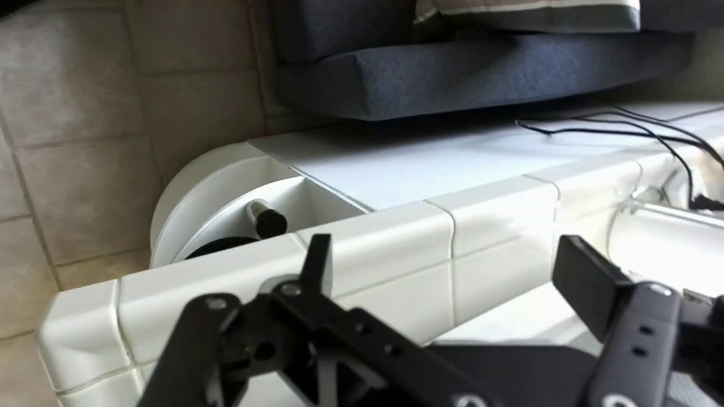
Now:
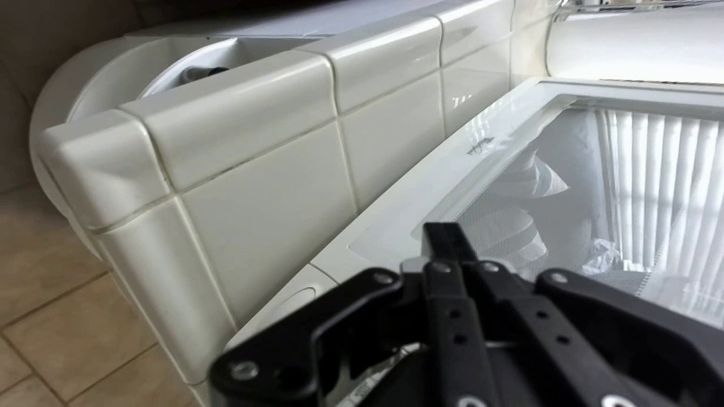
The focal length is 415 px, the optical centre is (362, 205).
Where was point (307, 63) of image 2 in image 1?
[284, 261]
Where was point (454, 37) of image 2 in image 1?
[473, 231]
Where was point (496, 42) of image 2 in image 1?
[533, 233]
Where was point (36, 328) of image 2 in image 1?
hidden
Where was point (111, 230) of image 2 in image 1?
[69, 394]
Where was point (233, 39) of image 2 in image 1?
[301, 178]
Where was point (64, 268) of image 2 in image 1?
hidden
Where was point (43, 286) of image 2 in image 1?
hidden
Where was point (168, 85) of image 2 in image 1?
[232, 213]
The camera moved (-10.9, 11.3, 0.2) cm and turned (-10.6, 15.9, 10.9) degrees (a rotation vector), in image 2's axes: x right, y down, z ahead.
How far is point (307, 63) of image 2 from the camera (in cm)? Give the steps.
Same point in image 1: (284, 261)
Lens distortion: small
Corrected for the turn = (284, 261) rotated by (10.6, -15.9, -10.9) degrees = (163, 212)
Parallax in y = 212 - 63 = 149 px
Pixels from centre = 212 - 205 = 7 px
Depth = (focal length * move down - pixels from centre * move ahead) / parallax = (415 * 11.3 - 7 * 0.2) / 149 = (4689.5 - 1.4) / 149 = 4688.1 / 149 = 31.5 cm
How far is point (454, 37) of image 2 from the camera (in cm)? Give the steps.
Same point in image 1: (473, 231)
Lens distortion: small
Corrected for the turn = (473, 231) rotated by (10.6, -15.9, -10.9) degrees = (352, 144)
Parallax in y = 144 - 37 = 107 px
Pixels from centre = 144 - 205 = -61 px
Depth = (focal length * move down - pixels from centre * move ahead) / parallax = (415 * 11.3 - (-61) * 0.2) / 107 = (4689.5 - (-12.2)) / 107 = 4701.7 / 107 = 43.9 cm
